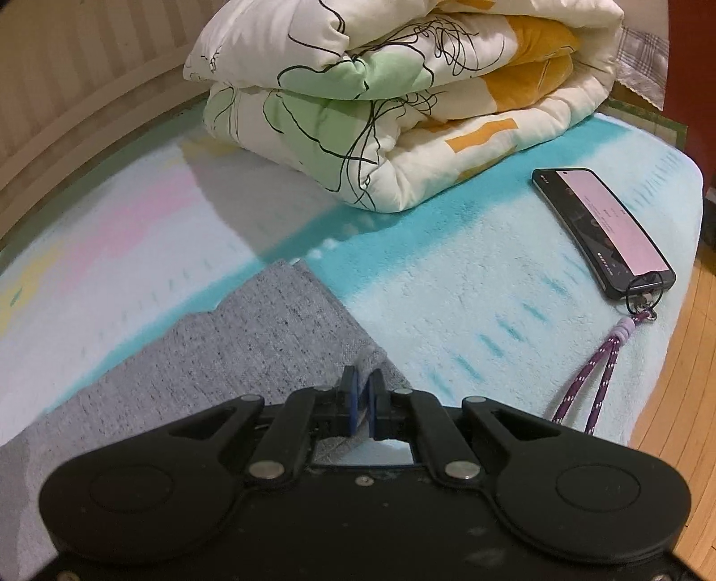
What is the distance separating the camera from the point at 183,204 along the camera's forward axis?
1.399 ft

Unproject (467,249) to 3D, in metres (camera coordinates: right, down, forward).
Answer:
(0.087, -0.040, 0.268)

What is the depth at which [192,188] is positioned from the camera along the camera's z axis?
0.459 meters

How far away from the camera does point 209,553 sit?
3.3 centimetres

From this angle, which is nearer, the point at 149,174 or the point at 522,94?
the point at 522,94

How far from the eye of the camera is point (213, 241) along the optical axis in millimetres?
336

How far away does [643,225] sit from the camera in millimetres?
258

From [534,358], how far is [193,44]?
1370 millimetres

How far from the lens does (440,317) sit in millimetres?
225

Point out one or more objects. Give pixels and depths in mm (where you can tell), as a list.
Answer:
- pants (251, 331)
- folded quilt (403, 90): 220 mm
- blanket (470, 277): 247 mm
- phone (604, 224): 248 mm
- purple lanyard (623, 330): 181 mm

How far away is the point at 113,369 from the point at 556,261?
0.404 metres

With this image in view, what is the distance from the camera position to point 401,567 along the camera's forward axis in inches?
1.35

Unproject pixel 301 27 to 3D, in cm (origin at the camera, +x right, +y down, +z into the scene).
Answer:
(-4.2, -17.8, 16.0)

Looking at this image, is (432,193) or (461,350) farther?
(432,193)

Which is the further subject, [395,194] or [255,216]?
[255,216]

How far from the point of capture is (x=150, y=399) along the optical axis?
20.2 centimetres

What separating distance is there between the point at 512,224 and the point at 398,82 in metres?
0.165

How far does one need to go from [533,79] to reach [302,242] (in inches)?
15.12
